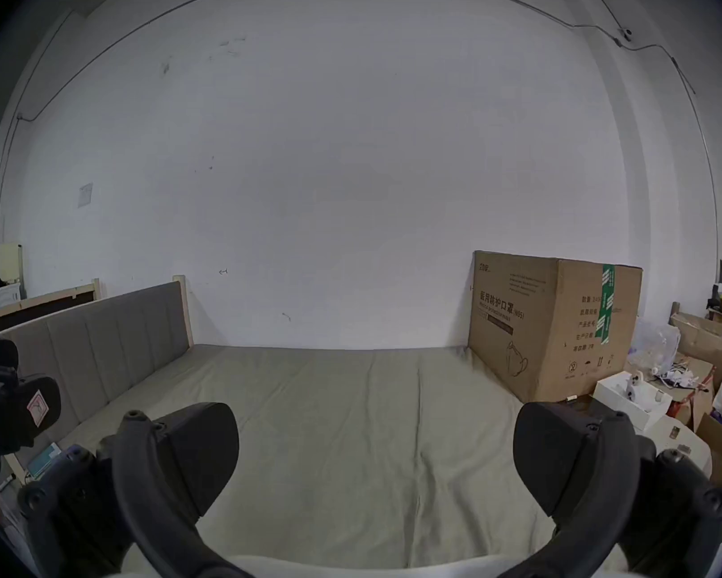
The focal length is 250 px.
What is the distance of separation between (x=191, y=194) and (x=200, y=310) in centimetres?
61.4

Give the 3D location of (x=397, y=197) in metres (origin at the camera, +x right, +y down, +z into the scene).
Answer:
(0.164, -0.421, 1.108)

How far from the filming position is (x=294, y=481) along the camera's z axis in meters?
0.442

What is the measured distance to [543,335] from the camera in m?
0.634

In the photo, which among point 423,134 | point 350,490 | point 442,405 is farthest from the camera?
point 423,134

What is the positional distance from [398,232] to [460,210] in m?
0.325

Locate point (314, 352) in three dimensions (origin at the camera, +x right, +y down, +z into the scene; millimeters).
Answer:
(-222, 297, 1166)

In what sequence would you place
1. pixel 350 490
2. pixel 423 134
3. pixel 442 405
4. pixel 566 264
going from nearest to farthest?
pixel 350 490, pixel 566 264, pixel 442 405, pixel 423 134

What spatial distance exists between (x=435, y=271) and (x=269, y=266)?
791 millimetres

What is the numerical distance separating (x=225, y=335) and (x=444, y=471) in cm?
118.4

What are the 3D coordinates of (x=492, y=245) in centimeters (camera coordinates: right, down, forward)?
(64.9, -21.6, 113.7)

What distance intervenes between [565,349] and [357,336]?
2.927 ft

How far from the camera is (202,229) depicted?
1.117 meters

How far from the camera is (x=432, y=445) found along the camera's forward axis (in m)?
0.553

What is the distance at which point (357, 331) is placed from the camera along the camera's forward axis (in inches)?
47.62

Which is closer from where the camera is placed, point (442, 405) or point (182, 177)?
point (442, 405)

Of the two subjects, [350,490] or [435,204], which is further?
[435,204]

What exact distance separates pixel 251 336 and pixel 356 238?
2.362 ft

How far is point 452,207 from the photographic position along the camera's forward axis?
43.79 inches

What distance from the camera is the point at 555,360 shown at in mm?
618

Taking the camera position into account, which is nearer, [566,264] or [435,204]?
[566,264]

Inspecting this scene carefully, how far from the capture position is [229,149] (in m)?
1.053

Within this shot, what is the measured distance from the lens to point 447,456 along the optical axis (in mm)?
507
